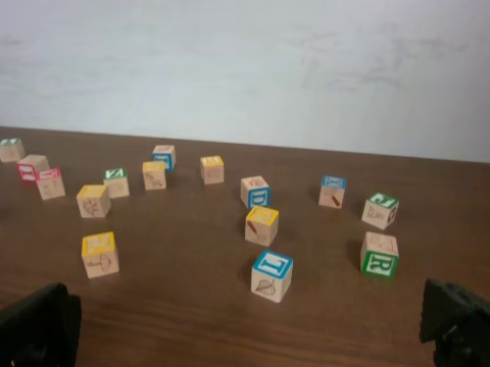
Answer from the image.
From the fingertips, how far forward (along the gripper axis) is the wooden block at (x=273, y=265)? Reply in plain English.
The along-axis distance from the fingertips to the wooden block at (x=273, y=265) works out to 0.174 m.
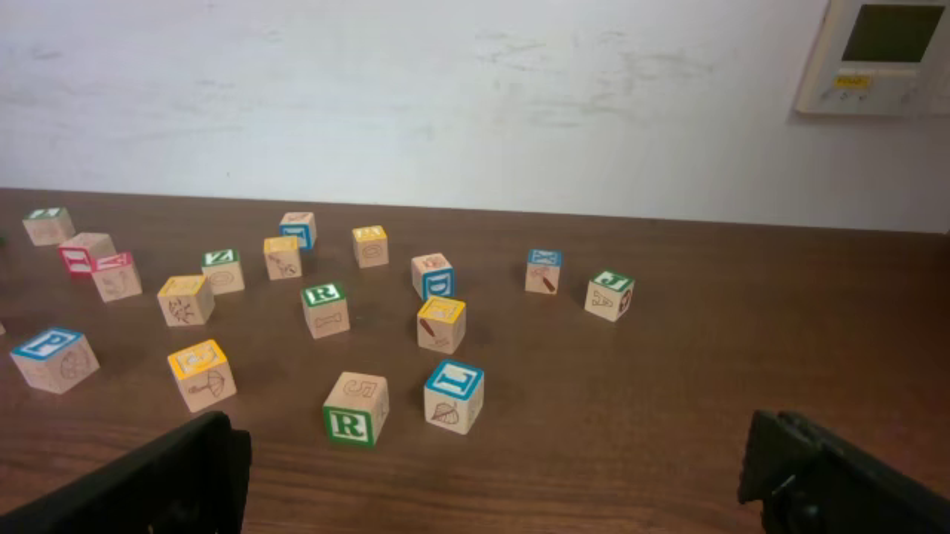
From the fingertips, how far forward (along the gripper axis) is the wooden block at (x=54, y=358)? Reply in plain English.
The along-axis distance from the fingertips to the wooden block at (x=54, y=358) works out to 0.192 m.
